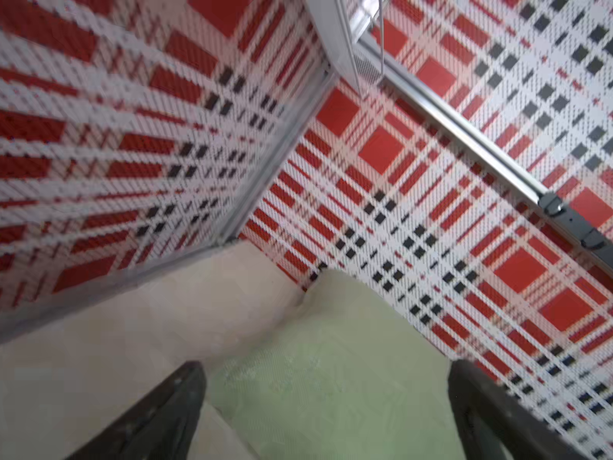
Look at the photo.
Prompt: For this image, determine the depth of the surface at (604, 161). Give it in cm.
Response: I'd estimate 41.8cm.

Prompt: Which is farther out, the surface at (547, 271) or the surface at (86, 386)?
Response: Looks like the surface at (547, 271).

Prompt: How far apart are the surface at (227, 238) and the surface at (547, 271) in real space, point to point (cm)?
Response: ~67.6cm

